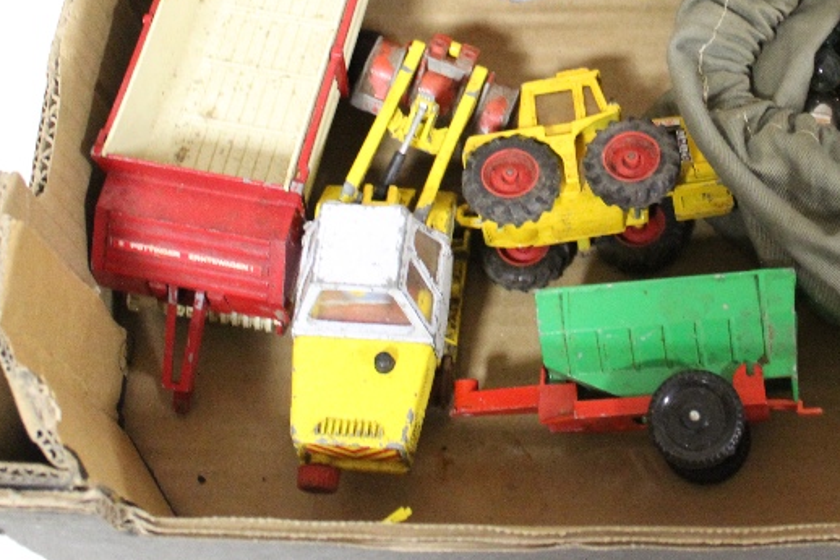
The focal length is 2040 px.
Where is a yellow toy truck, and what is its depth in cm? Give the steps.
Pixel: (386, 271)
Edges: (334, 489), (441, 38)
Apparent size = √((441 − 334)² + (489 − 38)²) = 464 px
Real size ≈ 14.8 cm
Distance from the camera = focal length × real size ÷ apparent size = 2040 × 14.8 ÷ 464 = 65.1 cm
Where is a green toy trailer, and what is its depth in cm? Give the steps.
Pixel: (664, 364)
Edges: (459, 380), (793, 354)
Apparent size = √((793 − 459)² + (380 − 354)²) = 335 px
Real size ≈ 10.8 cm
Distance from the camera = focal length × real size ÷ apparent size = 2040 × 10.8 ÷ 335 = 65.8 cm
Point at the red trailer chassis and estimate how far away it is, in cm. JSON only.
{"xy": [247, 51], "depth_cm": 72.1}
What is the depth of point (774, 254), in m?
0.670
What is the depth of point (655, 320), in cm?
65.9
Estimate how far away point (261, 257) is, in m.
0.666
